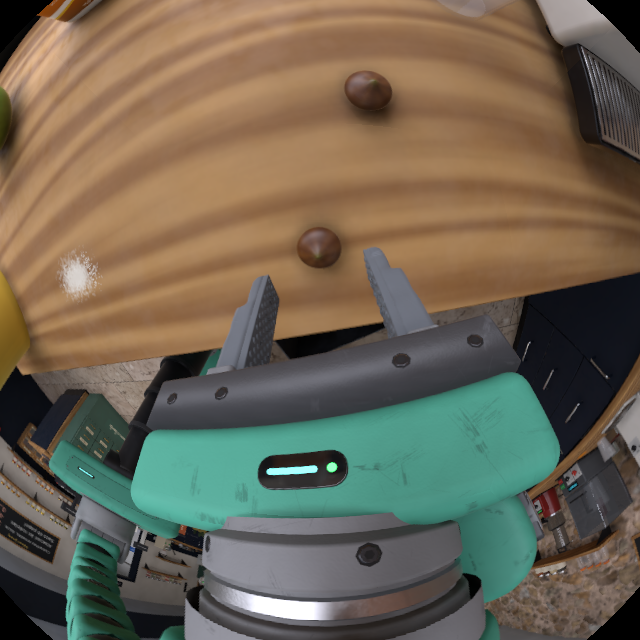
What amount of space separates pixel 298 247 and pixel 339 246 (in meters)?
0.03

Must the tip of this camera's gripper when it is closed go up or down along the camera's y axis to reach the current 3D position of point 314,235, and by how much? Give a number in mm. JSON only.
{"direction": "up", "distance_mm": 32}

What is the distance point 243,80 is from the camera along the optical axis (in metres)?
0.12

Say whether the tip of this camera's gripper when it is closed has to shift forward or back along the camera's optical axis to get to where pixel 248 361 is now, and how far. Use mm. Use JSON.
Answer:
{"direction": "back", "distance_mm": 53}

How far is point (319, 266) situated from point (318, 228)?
0.03m

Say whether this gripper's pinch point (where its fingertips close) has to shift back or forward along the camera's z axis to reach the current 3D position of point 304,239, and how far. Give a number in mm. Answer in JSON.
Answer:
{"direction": "forward", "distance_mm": 22}

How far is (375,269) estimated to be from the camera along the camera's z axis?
11.9 cm

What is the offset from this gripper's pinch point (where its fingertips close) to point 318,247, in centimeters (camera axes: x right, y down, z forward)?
(0.0, -2.4, 2.1)

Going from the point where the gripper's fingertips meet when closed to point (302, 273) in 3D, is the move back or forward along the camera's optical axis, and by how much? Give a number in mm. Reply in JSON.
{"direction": "forward", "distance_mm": 54}

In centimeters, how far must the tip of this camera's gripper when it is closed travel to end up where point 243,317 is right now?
5.6

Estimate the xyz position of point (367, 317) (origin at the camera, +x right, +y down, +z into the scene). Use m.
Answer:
(0.043, -0.002, 0.226)

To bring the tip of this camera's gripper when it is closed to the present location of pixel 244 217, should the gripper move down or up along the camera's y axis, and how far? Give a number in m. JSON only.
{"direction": "up", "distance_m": 0.053}

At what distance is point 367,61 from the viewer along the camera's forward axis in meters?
0.11

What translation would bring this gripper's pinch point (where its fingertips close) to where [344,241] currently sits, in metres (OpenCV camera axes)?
(0.020, -0.034, 0.039)

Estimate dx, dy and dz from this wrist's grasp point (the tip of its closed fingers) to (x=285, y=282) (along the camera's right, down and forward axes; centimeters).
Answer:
(-2.9, -0.5, 5.8)

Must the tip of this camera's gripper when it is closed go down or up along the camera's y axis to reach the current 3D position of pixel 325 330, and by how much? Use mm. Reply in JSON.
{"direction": "down", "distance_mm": 37}

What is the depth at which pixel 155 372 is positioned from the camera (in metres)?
1.51

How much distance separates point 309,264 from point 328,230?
0.03 m

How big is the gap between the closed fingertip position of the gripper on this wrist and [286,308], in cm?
7.9

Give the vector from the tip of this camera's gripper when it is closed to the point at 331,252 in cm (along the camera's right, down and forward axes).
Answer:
(0.9, -2.1, 2.5)
